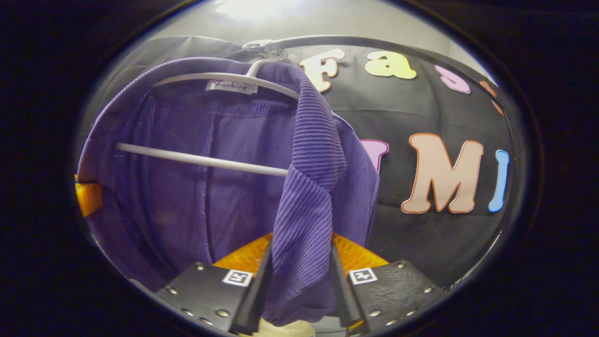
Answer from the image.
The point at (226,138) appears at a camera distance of 0.124 metres.
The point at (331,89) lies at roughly 0.566 metres from the camera.
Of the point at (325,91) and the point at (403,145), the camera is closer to the point at (403,145).
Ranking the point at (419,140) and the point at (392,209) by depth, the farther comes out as the point at (392,209).
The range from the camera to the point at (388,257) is 0.408 metres.
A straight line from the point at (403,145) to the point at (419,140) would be 0.067 metres long.
